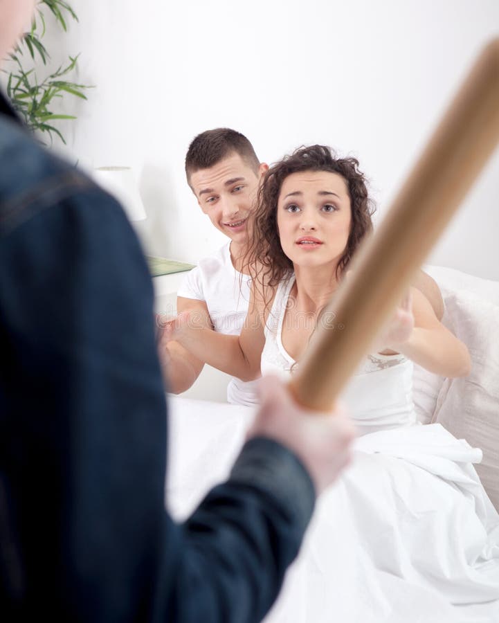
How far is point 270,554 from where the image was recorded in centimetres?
33

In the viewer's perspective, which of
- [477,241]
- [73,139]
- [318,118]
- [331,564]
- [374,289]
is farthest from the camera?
[73,139]

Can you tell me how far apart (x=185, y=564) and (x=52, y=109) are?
3.20 meters

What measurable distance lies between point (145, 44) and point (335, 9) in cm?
100

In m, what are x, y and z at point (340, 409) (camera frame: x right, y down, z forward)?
(0.05, 0.05, 0.37)

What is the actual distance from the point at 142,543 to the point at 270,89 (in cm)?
208

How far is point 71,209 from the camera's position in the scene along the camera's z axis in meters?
0.26

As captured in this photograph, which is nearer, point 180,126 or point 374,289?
point 374,289

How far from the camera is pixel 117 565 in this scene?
27 cm

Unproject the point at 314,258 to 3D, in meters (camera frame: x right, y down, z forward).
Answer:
(0.15, -0.12, 1.47)

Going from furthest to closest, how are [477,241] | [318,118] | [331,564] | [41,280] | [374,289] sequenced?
[318,118]
[477,241]
[331,564]
[374,289]
[41,280]

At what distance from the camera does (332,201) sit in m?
1.46

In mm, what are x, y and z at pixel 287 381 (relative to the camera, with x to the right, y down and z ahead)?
(22, 41, 386)

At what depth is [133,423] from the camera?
274 mm

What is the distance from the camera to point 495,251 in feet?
5.46

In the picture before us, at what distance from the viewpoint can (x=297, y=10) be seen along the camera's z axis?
6.75ft

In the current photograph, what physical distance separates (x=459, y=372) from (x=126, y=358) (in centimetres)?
118

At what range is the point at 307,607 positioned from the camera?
968 millimetres

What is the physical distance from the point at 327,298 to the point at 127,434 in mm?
1272

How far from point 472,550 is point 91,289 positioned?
1087mm

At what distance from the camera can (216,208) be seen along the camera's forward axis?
193cm

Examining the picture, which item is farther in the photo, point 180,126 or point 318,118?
point 180,126

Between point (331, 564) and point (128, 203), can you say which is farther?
point (128, 203)
